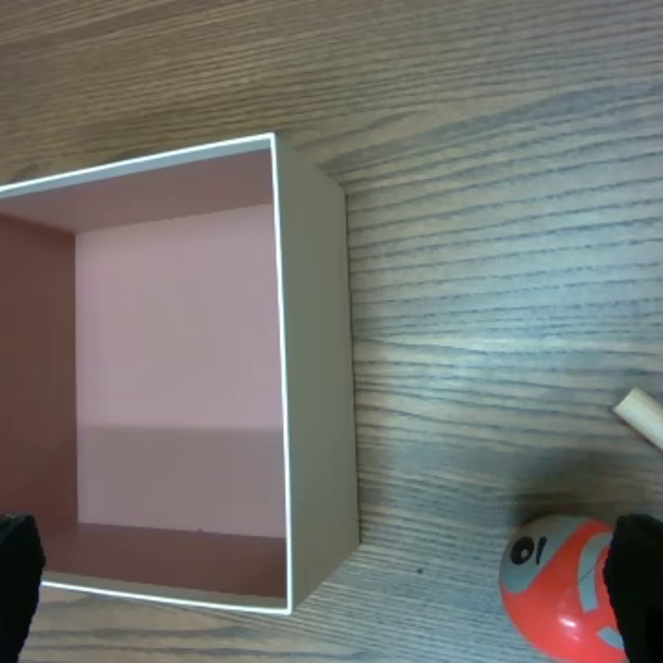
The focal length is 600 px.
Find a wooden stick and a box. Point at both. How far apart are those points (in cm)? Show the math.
Wooden stick: pixel (645, 415), depth ≈ 25.4 cm
Box: pixel (150, 356), depth ≈ 36.5 cm
Difference in the image plane ≈ 24.3 cm
Depth difference = 36.5 - 25.4 = 11.1 cm
Straight-line distance = √(difference in the image plane² + depth difference²) = √(24.3² + 11.1²) = 26.7 cm
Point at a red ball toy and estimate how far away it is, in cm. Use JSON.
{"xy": [555, 555], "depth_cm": 23.1}
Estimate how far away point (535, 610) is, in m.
0.229
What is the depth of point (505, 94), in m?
0.298
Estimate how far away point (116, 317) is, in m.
0.376
